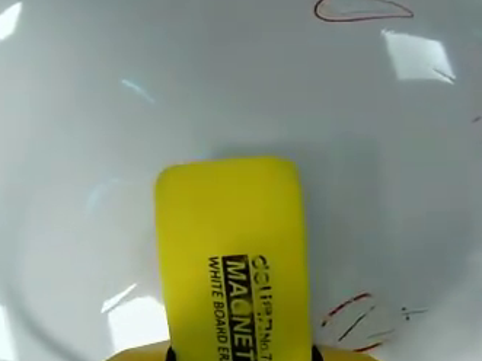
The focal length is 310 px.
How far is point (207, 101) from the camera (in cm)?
13.2
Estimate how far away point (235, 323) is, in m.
0.092
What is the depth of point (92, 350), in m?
0.129
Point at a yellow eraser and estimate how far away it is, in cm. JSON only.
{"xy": [229, 214], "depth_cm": 9.6}
